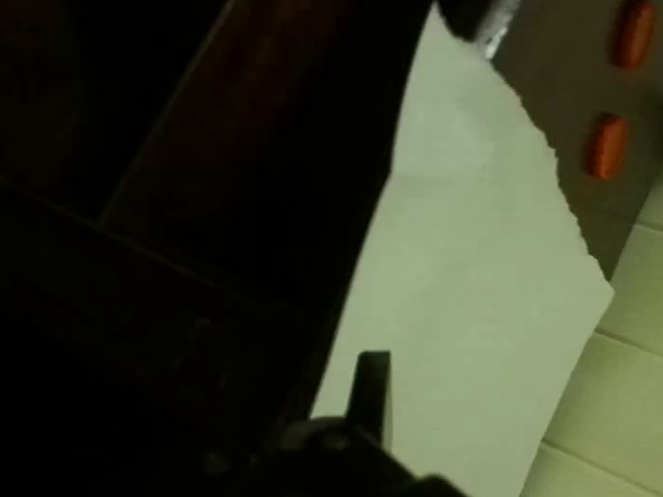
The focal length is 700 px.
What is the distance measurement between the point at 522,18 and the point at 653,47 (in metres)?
0.162

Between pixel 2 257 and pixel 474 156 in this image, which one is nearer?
pixel 474 156

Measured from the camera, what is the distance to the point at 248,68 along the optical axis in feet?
0.975

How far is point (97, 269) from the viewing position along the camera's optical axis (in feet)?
0.865

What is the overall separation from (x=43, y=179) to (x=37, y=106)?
0.115 feet

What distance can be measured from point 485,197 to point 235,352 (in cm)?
9.6

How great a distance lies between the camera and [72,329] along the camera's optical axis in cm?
26.1

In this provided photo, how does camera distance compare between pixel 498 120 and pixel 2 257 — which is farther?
pixel 2 257

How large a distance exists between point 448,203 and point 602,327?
263 mm

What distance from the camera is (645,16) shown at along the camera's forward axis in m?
0.304

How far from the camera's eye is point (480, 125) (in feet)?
0.719

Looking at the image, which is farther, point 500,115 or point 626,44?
point 626,44

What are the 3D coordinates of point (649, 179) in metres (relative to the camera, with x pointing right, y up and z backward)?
(0.205, 0.045, -0.434)

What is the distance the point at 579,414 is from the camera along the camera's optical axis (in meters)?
0.425

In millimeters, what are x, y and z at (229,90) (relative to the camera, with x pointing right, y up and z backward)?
(-40, 63, -294)

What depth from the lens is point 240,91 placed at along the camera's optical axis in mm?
297

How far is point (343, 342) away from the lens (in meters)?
0.202
